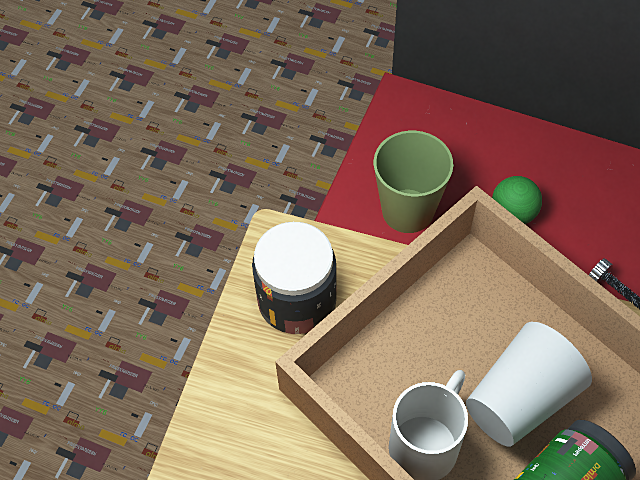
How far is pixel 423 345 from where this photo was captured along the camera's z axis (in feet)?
3.54

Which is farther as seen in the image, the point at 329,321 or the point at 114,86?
the point at 114,86

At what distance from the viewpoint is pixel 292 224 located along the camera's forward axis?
1039 mm

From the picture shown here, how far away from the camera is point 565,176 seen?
118.9 centimetres

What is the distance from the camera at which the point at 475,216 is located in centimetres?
111.4

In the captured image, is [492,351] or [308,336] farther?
[492,351]

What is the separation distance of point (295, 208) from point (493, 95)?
3.257ft

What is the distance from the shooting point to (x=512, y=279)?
1.12 m

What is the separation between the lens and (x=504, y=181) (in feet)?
3.71

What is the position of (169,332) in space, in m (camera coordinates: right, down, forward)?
(-0.321, 0.197, 2.124)

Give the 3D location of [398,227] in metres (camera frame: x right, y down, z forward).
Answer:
(0.090, -0.014, 1.145)

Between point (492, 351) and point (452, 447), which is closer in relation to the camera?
point (452, 447)

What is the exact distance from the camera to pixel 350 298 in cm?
102.9

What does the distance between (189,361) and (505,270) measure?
110.3cm

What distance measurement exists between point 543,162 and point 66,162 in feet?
4.73

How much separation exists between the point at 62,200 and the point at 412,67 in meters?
1.20

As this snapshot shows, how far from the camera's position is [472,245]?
44.91 inches
